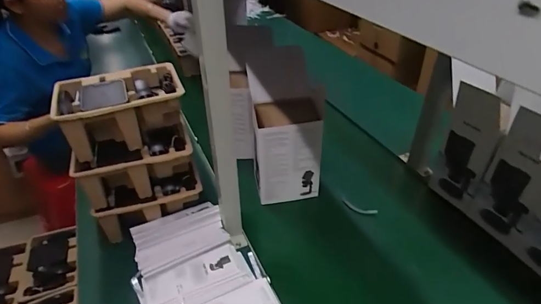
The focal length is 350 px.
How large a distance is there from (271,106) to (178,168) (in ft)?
0.83

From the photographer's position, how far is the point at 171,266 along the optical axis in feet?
2.25

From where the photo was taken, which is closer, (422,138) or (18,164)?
(422,138)

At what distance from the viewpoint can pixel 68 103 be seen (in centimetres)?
63.8

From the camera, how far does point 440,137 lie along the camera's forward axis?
0.85 meters

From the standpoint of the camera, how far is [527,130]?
0.65 metres

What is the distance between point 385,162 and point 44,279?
39.68 inches

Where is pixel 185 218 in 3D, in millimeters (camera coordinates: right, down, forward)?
(-184, 142, 752)

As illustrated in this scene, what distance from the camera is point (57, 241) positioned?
1.03 metres

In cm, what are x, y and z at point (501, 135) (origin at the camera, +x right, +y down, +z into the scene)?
(46.4, -3.4, 70.3)

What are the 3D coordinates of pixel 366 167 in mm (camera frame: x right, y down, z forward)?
(301, 49, 1099)

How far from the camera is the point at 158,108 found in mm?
652

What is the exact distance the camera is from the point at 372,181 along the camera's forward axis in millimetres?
1085

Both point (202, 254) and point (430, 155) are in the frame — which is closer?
point (202, 254)

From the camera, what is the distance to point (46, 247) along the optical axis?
102.1 cm

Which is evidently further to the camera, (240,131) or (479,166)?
(240,131)

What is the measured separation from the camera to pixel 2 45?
98.3 cm

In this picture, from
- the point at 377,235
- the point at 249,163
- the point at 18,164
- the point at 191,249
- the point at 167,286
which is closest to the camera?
the point at 167,286

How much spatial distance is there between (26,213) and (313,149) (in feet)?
5.30

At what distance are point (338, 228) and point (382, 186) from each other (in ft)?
0.80

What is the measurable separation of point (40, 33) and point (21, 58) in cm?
11.2

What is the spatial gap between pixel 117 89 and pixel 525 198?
81.7 cm

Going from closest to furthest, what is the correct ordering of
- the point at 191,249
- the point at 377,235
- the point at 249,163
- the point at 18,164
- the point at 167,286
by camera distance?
the point at 167,286 < the point at 191,249 < the point at 377,235 < the point at 249,163 < the point at 18,164
